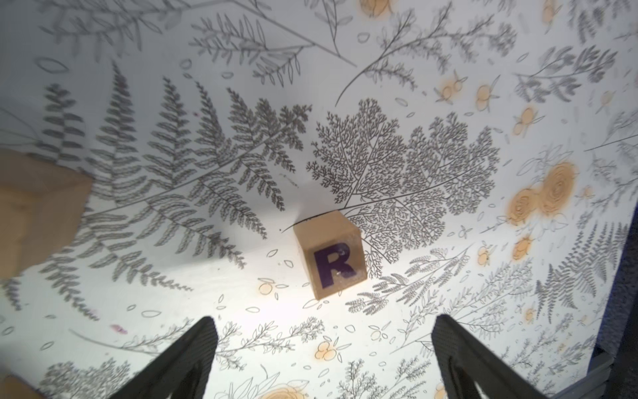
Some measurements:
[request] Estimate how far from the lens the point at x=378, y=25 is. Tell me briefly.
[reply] 11.9 centimeters or so.
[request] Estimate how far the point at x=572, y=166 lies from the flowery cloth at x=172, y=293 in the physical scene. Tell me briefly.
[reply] approx 31.6 centimeters
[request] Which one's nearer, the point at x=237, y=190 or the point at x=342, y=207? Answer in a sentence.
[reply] The point at x=237, y=190 is in front.
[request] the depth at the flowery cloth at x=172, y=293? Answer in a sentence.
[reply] The flowery cloth at x=172, y=293 sits about 11.9 centimeters away.
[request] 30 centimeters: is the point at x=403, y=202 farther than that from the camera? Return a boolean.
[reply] false
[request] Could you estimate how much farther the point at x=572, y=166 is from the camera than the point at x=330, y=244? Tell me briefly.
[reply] About 8.9 centimeters.
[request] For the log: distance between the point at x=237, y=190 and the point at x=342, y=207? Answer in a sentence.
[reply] I get 6.1 centimeters.
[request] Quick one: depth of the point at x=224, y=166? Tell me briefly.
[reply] 11.2 centimeters, roughly.
